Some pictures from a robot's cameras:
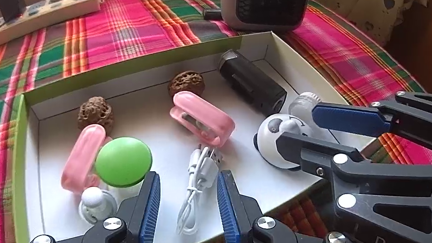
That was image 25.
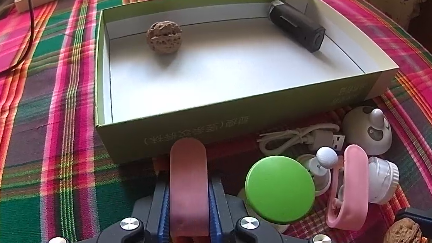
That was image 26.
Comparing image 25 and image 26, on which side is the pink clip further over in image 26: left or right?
right

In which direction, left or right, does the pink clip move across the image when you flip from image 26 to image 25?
left

